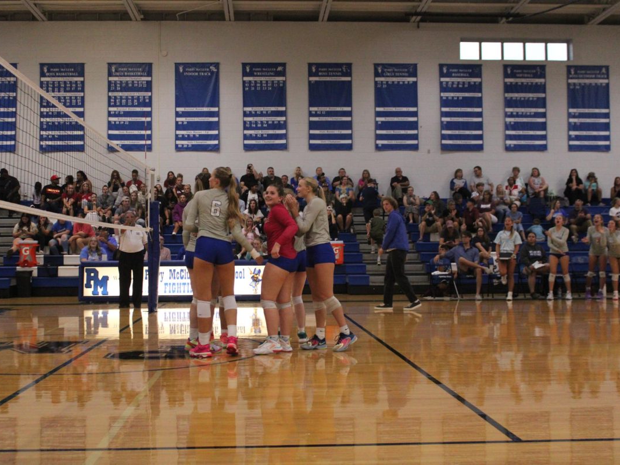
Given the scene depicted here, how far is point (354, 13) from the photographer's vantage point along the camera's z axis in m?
19.8

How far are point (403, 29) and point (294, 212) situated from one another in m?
15.1

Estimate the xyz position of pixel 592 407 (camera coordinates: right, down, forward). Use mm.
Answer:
(1990, 1231, 4451)

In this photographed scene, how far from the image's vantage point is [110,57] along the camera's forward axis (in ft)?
62.9

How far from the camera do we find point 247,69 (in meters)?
19.6

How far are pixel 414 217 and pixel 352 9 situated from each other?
6609mm

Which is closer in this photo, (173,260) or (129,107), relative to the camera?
(173,260)

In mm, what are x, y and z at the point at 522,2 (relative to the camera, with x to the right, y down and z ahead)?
(6298, -6810, 18655)

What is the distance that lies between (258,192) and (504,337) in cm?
1155

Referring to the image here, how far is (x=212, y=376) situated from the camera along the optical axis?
543 cm

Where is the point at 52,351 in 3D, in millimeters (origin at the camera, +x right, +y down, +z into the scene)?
(-2849, 1315, 6844)

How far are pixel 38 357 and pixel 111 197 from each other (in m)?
10.4

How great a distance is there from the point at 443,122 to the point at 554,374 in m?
15.4

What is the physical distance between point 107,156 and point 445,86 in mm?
10823

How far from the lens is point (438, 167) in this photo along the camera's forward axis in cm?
2004

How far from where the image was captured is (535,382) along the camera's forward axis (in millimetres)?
5222

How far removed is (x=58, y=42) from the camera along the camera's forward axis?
1910 centimetres

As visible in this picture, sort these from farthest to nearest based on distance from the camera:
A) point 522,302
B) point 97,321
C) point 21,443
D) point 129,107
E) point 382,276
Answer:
point 129,107 → point 382,276 → point 522,302 → point 97,321 → point 21,443

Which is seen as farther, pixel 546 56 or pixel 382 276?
pixel 546 56

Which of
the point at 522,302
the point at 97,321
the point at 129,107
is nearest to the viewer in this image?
the point at 97,321

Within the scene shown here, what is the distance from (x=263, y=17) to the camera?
781 inches

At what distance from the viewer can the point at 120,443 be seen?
356cm

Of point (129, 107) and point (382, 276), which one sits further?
point (129, 107)
